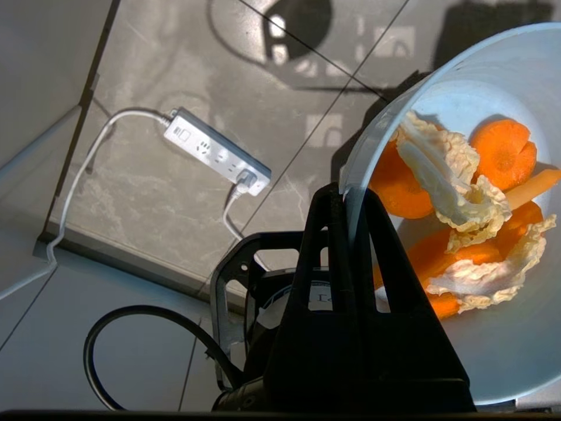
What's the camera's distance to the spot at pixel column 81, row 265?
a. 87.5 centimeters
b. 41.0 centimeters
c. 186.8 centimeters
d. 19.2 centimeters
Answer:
a
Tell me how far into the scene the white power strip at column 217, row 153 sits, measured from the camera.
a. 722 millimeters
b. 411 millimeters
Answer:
a
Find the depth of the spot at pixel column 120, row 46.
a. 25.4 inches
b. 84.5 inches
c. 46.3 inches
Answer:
a
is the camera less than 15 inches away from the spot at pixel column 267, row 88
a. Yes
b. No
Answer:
b
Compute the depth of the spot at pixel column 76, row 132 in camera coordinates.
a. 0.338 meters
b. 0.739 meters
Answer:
b
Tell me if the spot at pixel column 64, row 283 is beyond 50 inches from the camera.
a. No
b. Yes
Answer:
a
